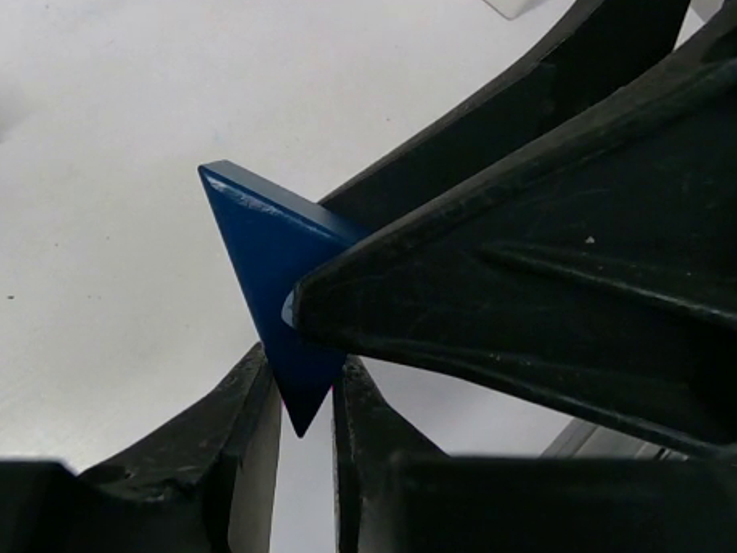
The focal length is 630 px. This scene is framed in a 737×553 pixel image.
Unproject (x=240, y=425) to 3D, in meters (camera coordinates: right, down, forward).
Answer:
(-0.020, 0.023, 0.094)

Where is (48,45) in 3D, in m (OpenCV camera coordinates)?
(-0.175, -0.126, 0.336)

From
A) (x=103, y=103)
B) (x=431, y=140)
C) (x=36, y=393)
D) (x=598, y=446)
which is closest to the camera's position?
(x=431, y=140)

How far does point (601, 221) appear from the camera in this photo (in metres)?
0.104

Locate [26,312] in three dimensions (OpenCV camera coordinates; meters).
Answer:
(-0.163, 0.017, 0.290)

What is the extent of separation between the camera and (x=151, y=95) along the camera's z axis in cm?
34.9

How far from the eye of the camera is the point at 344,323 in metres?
0.113

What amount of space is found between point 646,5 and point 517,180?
71 millimetres

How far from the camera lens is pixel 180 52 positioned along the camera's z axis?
36.3cm

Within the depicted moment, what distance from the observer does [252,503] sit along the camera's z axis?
9.6 centimetres

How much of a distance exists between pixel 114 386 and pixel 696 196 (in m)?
0.266

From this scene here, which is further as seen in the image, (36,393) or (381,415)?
(36,393)

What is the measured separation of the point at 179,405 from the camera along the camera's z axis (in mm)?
302

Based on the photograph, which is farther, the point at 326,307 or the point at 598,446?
the point at 598,446

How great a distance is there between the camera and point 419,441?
0.300ft

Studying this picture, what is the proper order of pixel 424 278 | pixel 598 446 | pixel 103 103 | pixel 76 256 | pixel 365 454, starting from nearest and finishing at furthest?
pixel 365 454, pixel 424 278, pixel 76 256, pixel 103 103, pixel 598 446

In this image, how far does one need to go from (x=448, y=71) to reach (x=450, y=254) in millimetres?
350

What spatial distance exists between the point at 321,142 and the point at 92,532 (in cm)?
35.1

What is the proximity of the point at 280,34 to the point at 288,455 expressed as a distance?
0.253 metres

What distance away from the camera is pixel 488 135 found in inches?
5.84

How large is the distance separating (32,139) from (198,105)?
9.0 cm

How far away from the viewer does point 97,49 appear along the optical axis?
34.6 cm

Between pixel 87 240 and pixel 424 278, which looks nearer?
pixel 424 278
